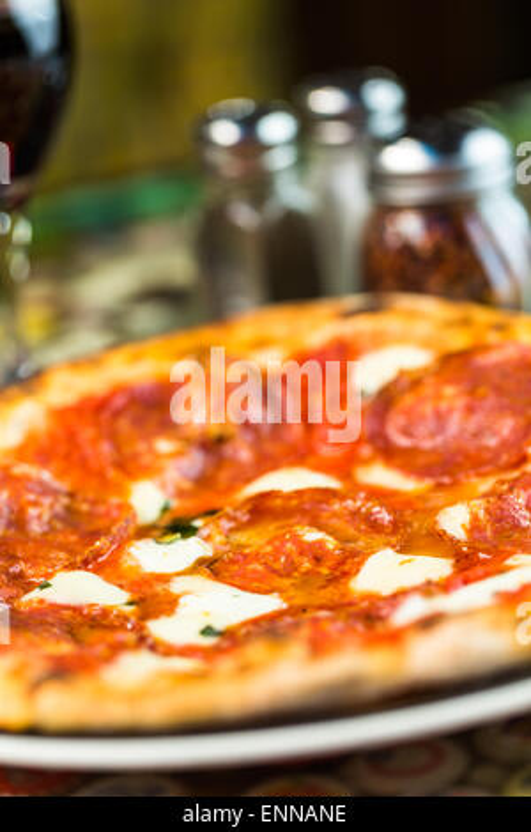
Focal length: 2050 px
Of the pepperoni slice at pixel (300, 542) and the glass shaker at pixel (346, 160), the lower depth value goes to the pepperoni slice.
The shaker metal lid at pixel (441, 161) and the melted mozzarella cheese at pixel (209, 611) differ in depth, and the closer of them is the melted mozzarella cheese.
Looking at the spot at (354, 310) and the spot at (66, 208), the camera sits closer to the spot at (354, 310).
